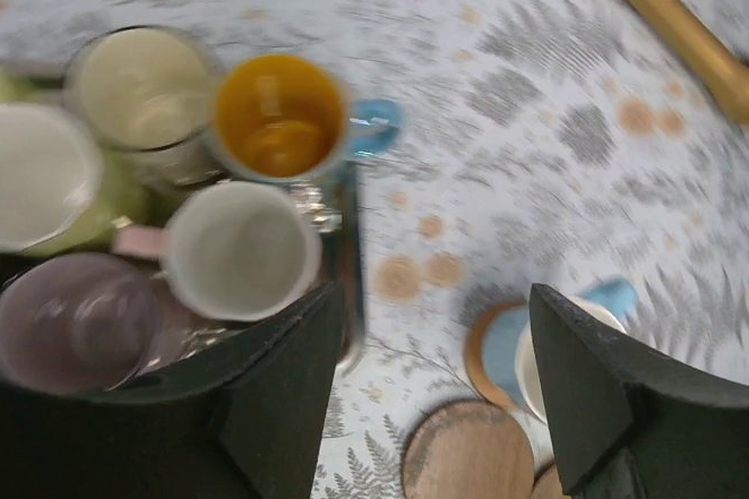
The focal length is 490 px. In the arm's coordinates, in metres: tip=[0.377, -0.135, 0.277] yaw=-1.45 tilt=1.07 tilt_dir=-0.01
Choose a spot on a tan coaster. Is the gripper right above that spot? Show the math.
Tan coaster: pixel (468, 456)
Going straight down, the gripper lands at: (364, 312)
Gap right in the picture: about 0.086 m
Gap up in the picture: about -0.114 m
Picture right, in the arm's axes = (cos(yaw), sin(yaw)) = (cos(-1.45), sin(-1.45)) = (0.121, -0.993)
Picture up, in the arm's axes = (-sin(yaw), cos(yaw)) = (0.993, 0.121)
Move = gap right * picture right + gap up * picture up = 0.086 * (0.121, -0.993) + (-0.114) * (0.993, 0.121) = (-0.103, -0.099) m
Goal = tip + move = (0.377, -0.135) + (-0.103, -0.099) = (0.274, -0.234) m
Distance to move = sqrt((-0.103)^2 + (-0.099)^2) = 0.143 m
Lined up (within 0.02 m)? 0.143 >= 0.02, so no
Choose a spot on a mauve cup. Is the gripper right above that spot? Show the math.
Mauve cup: pixel (75, 324)
Going straight down, the gripper lands at: (364, 312)
Gap right in the picture: about -0.206 m
Gap up in the picture: about -0.010 m
Picture right, in the arm's axes = (cos(yaw), sin(yaw)) = (cos(-1.45), sin(-1.45)) = (0.121, -0.993)
Picture up, in the arm's axes = (-sin(yaw), cos(yaw)) = (0.993, 0.121)
Move = gap right * picture right + gap up * picture up = -0.206 * (0.121, -0.993) + (-0.010) * (0.993, 0.121) = (-0.035, 0.203) m
Goal = tip + move = (0.377, -0.135) + (-0.035, 0.203) = (0.342, 0.068) m
Distance to move = sqrt((-0.035)^2 + 0.203^2) = 0.206 m
Lined up (within 0.02 m)? 0.206 >= 0.02, so no
